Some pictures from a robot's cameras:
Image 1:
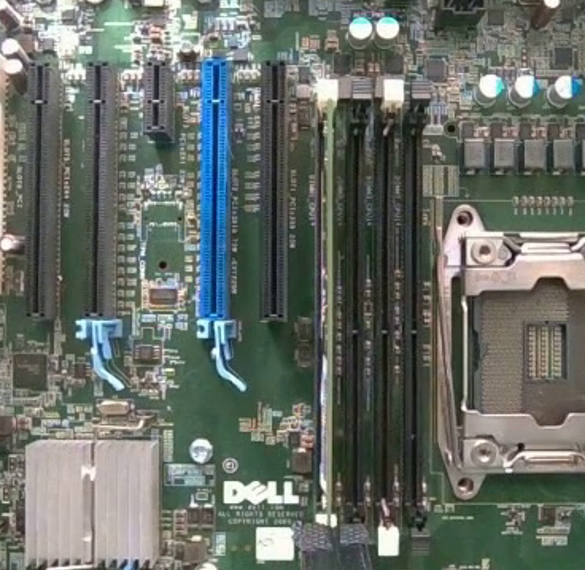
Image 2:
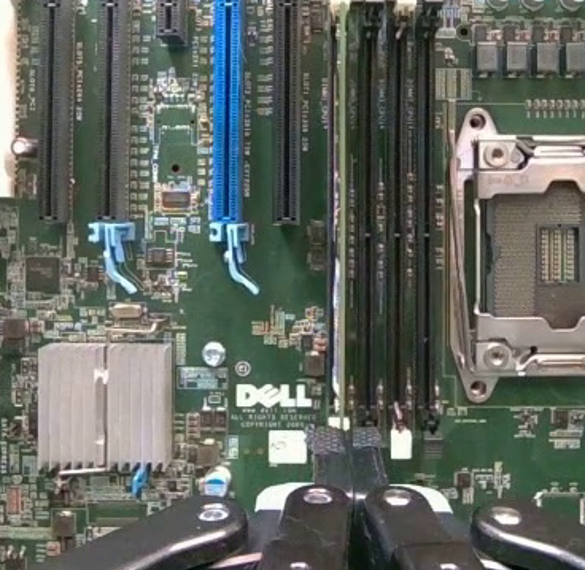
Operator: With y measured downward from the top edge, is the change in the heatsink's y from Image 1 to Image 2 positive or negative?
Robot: negative
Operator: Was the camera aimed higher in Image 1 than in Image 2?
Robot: yes
